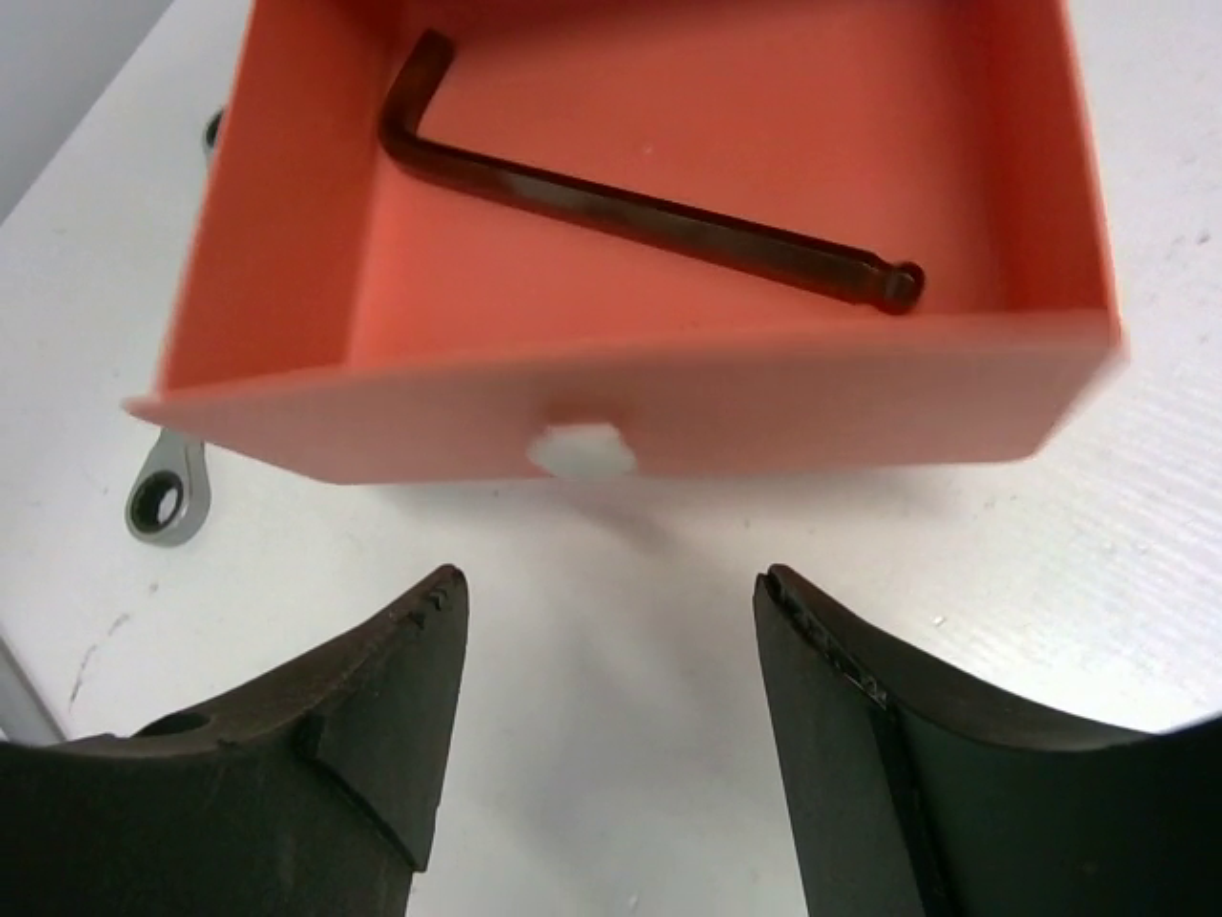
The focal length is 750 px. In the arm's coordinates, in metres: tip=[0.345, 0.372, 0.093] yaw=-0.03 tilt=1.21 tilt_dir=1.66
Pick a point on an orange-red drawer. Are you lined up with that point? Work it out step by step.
Orange-red drawer: at (629, 392)
Where the gripper would land if lowered straight down: (713, 640)
Gap right in the image ≈ 0.010 m, after correcting for the viewing angle (in raw pixels, the point is left of the landing spot)
Gap up in the image ≈ 0.031 m
Image right, in the arm's axes = (cos(yaw), sin(yaw)) = (cos(-0.03), sin(-0.03)) = (1.000, -0.030)
Image up, in the arm's axes = (-sin(yaw), cos(yaw)) = (0.030, 1.000)
Move = gap right · image right + gap up · image up = 0.010 · (1.000, -0.030) + 0.031 · (0.030, 1.000) = (0.011, 0.031) m
Target = tip + move = (0.345, 0.372) + (0.011, 0.031) = (0.356, 0.403) m
Length of the move = √(0.011² + 0.031²) = 0.033 m
Lined up (within 0.02 m)? 0.033 ≥ 0.02, so no
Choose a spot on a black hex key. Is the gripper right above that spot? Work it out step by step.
Black hex key: at (629, 209)
Where the gripper would land if lowered straight down: (713, 640)
Gap right in the image ≈ -0.001 m
Gap up in the image ≈ 0.106 m
Image right, in the arm's axes = (cos(yaw), sin(yaw)) = (cos(-0.03), sin(-0.03)) = (1.000, -0.030)
Image up, in the arm's axes = (-sin(yaw), cos(yaw)) = (0.030, 1.000)
Move = gap right · image right + gap up · image up = -0.001 · (1.000, -0.030) + 0.106 · (0.030, 1.000) = (0.002, 0.106) m
Target = tip + move = (0.345, 0.372) + (0.002, 0.106) = (0.347, 0.478) m
Length of the move = √(0.002² + 0.106²) = 0.106 m
Lined up (within 0.02 m)? 0.106 ≥ 0.02, so no
